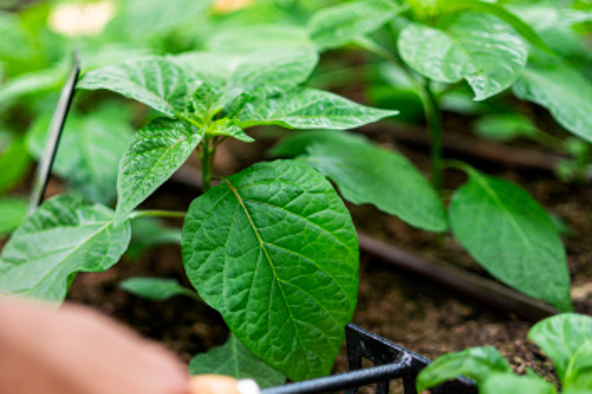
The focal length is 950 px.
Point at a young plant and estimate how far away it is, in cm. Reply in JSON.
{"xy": [233, 220], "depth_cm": 49.0}
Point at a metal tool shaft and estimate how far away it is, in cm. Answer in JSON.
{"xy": [334, 383], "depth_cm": 42.0}
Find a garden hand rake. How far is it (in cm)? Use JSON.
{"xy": [379, 371], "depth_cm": 44.7}
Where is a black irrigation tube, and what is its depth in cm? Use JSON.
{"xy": [462, 284], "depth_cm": 62.0}
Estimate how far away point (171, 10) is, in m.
0.76
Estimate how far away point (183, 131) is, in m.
0.50
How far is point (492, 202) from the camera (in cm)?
58.2
